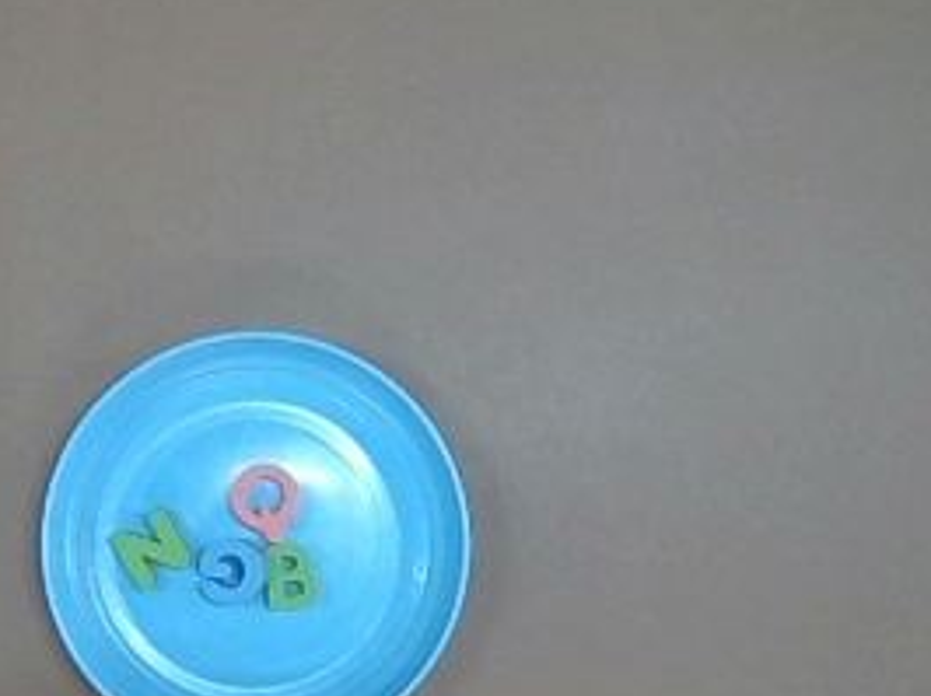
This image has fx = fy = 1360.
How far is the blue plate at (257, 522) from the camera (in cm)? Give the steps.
Physical size ≈ 19.6 cm
Edge pixels: (43, 545), (467, 545)
Size in the image = 467 − 43 = 424 px
Depth = focal length × physical size / size in the image = 1360 × 19.6 / 424 = 62.9 cm
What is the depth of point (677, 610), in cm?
65.1
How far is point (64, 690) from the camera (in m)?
0.650
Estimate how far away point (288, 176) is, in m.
0.643
